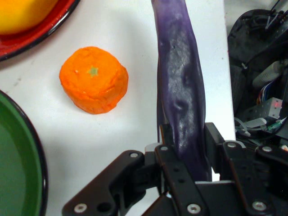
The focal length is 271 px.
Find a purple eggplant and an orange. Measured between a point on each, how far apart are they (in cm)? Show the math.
Purple eggplant: pixel (180, 86), depth ≈ 19.5 cm
Orange: pixel (94, 79), depth ≈ 23.6 cm
Offset across the image ≈ 6.9 cm
Depth offset = 23.6 - 19.5 = 4.1 cm
Distance = √(offset across the image² + depth offset²) = √(6.9² + 4.1²) = 8.0 cm
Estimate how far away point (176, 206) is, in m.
0.097
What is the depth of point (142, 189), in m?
0.146
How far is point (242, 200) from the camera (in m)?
0.097
